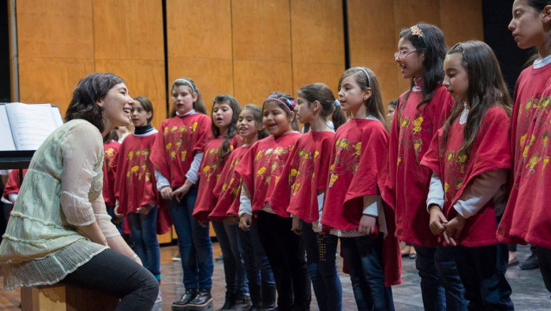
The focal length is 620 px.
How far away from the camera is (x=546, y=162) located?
6.04 ft

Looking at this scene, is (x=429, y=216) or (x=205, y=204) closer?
(x=429, y=216)

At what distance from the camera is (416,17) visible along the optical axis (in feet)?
27.9

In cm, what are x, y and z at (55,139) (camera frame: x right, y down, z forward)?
(-87, -6, 242)

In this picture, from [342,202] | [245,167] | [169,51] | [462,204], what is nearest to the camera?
[462,204]

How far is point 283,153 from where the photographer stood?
3660mm

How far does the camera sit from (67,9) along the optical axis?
22.8ft

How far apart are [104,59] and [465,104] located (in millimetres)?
5479

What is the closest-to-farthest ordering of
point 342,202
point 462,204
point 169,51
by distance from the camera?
1. point 462,204
2. point 342,202
3. point 169,51

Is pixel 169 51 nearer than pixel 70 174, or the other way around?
pixel 70 174

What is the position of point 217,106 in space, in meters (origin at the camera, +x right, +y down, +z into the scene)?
(-0.41, -0.35, 4.37)

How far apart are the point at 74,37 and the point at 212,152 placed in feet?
11.4

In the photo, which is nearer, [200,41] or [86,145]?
[86,145]

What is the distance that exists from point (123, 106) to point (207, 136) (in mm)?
1826

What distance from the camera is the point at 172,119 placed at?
4.71 metres

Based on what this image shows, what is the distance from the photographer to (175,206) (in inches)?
178

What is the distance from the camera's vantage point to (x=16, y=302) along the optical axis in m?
4.61

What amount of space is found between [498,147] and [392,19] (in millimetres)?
6490

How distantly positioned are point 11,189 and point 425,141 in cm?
442

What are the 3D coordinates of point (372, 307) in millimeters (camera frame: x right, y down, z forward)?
(460, 721, 2934)

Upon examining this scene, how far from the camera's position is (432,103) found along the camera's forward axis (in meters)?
2.67

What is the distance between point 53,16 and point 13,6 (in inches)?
16.4

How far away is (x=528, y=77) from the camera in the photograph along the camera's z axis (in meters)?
2.16
